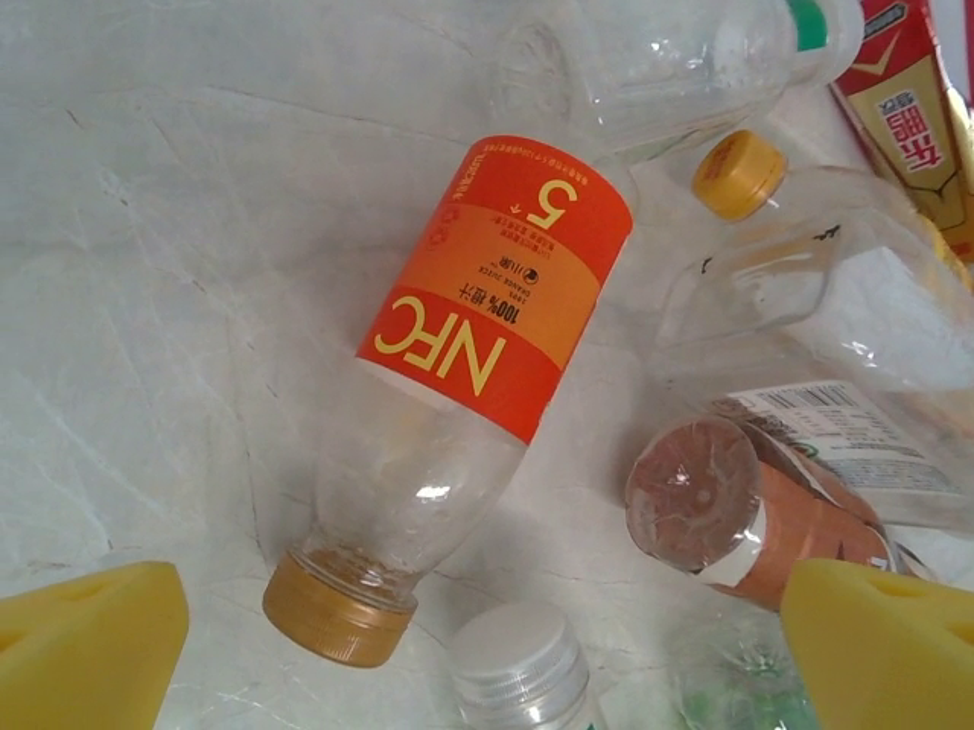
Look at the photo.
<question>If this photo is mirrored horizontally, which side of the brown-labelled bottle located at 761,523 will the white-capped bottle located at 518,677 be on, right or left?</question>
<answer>Right.</answer>
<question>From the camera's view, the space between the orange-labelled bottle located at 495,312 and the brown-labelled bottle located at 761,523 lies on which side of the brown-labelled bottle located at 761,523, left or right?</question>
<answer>Left.</answer>
